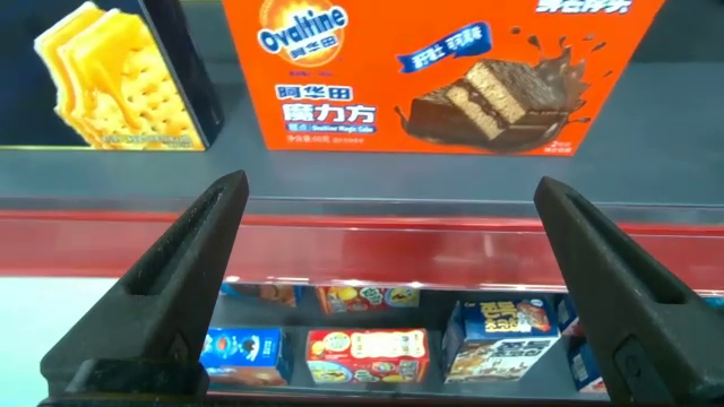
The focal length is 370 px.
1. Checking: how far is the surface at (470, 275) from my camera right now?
Roughly 19.6 centimetres.
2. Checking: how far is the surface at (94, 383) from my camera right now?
Roughly 6.2 centimetres.
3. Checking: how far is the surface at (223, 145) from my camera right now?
Roughly 25.1 centimetres.
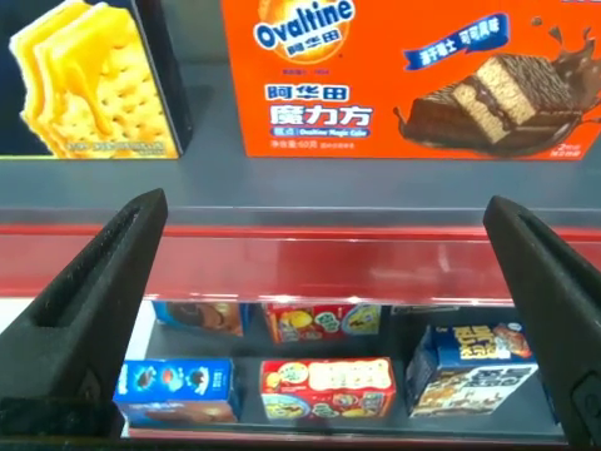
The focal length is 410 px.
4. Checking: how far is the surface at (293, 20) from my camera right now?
Roughly 19.6 centimetres.
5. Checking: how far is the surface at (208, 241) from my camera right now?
Roughly 22.3 centimetres.
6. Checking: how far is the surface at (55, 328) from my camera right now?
Roughly 7.5 centimetres.
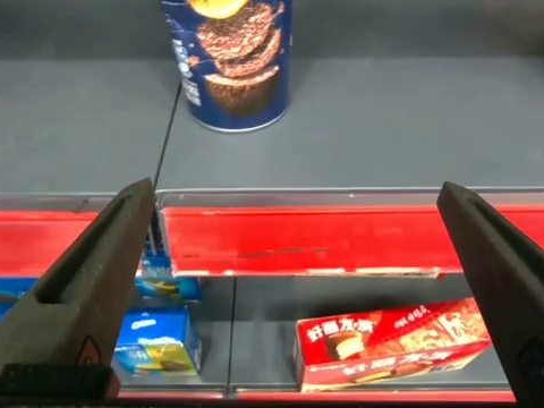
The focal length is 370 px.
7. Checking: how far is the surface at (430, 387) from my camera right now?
Roughly 51.2 centimetres.
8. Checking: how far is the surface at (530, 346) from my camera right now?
Roughly 7.9 centimetres.
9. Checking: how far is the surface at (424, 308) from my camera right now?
Roughly 47.8 centimetres.
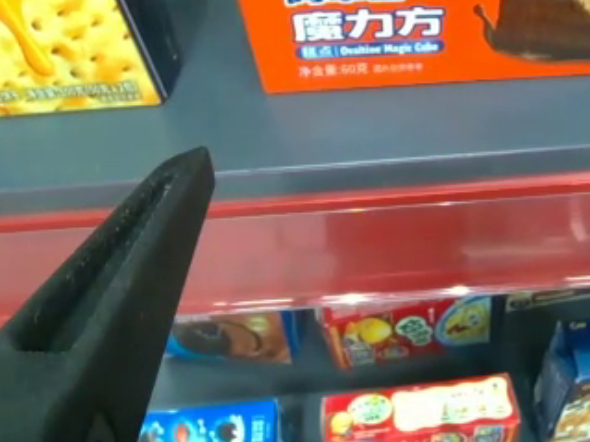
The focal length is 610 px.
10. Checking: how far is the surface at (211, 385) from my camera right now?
Roughly 57.5 centimetres.
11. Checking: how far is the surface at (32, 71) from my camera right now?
Roughly 25.8 centimetres.
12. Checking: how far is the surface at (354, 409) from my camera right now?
Roughly 46.8 centimetres.
